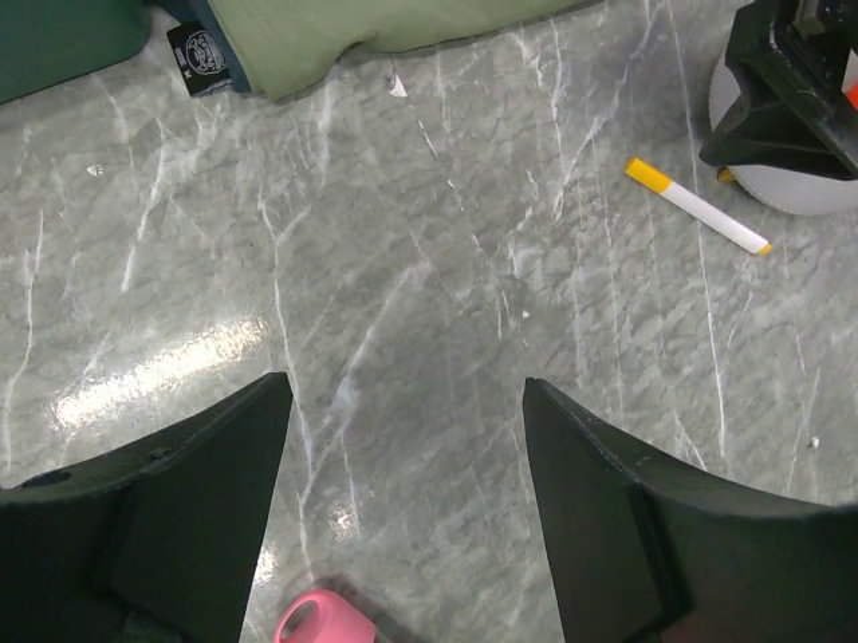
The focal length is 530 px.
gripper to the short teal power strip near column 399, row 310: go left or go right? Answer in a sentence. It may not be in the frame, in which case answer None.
None
